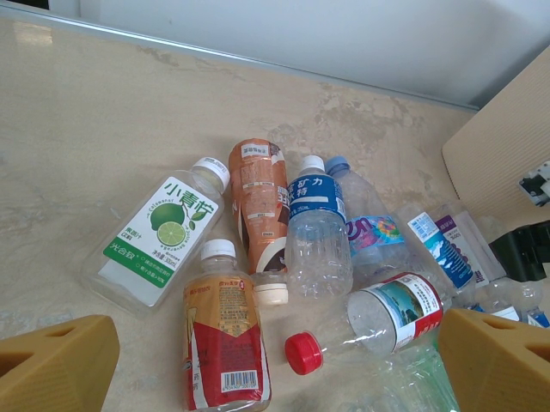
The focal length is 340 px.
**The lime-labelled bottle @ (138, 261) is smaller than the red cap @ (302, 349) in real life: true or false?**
false

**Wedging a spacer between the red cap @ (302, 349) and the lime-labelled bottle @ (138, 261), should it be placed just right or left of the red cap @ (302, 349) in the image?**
left

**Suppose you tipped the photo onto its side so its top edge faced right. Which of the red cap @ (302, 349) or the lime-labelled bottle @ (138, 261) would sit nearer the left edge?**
the red cap

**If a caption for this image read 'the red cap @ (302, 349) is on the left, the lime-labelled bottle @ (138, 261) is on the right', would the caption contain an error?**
yes

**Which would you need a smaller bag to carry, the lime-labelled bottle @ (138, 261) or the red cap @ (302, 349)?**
the red cap

